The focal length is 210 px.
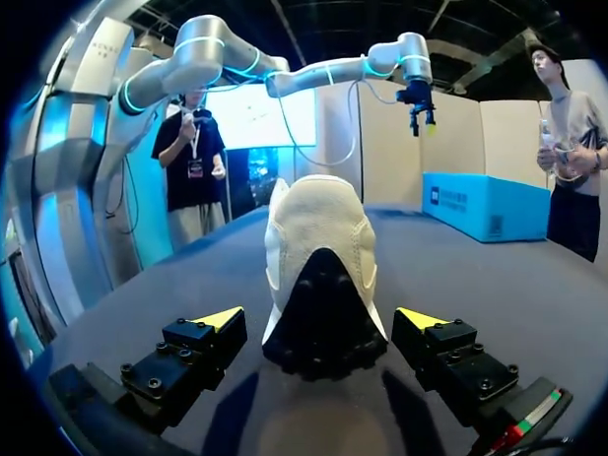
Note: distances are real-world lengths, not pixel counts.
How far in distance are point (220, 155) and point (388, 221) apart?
47.35 inches

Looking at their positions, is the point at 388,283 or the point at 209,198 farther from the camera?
the point at 209,198

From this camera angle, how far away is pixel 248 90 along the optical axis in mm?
1551

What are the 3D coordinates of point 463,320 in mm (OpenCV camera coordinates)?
(147, 86, 136)

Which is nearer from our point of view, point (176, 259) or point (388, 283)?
point (388, 283)

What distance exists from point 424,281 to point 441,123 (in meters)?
2.14

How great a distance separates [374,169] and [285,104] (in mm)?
1025

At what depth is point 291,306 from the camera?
0.10 metres

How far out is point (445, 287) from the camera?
0.20m

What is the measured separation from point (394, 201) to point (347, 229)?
6.265 feet

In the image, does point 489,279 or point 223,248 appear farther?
point 223,248

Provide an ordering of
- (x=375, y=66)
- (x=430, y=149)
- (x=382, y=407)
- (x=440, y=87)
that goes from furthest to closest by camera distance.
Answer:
1. (x=440, y=87)
2. (x=430, y=149)
3. (x=375, y=66)
4. (x=382, y=407)

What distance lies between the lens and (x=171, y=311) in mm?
183

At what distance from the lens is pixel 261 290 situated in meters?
0.23

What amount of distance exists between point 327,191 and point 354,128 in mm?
1827

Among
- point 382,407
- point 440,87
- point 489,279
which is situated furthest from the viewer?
point 440,87

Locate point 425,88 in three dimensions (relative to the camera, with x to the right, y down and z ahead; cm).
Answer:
(35.8, -43.8, 44.7)

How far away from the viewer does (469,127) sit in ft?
4.84

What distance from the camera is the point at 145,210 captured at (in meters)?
1.81

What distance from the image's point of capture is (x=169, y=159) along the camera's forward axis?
0.99 meters

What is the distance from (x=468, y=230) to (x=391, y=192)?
152.5 cm

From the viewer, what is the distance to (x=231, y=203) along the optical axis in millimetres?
2022

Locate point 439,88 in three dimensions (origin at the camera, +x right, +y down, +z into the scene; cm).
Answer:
(295.2, -325.0, 314.2)
